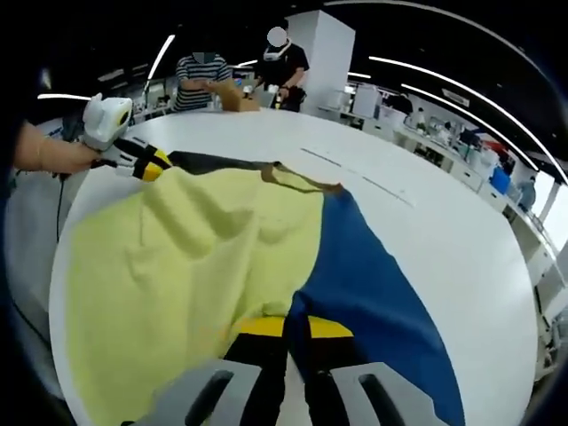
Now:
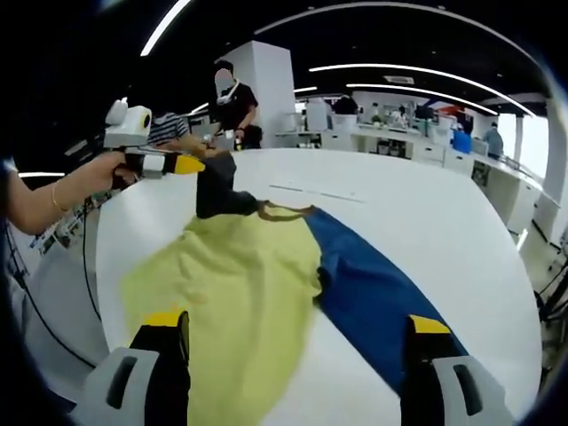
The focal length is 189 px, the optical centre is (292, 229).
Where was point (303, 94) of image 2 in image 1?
[355, 79]
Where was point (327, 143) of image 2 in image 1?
[368, 130]
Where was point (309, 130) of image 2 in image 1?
[353, 113]
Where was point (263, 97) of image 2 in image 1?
[315, 68]
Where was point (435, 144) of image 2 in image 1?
[475, 172]
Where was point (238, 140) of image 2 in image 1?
[279, 98]
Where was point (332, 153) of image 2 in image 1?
[376, 139]
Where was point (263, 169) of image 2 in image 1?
[296, 130]
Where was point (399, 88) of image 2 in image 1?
[452, 106]
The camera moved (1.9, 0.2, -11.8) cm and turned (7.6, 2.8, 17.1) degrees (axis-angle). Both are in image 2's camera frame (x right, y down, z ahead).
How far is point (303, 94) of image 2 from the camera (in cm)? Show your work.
Same point in image 1: (355, 79)
Lens distortion: too large to triangulate
Estimated depth ~ 501.6 cm
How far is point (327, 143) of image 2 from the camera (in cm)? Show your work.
Same point in image 1: (368, 130)
Lens distortion: too large to triangulate
Estimated depth ~ 221.5 cm
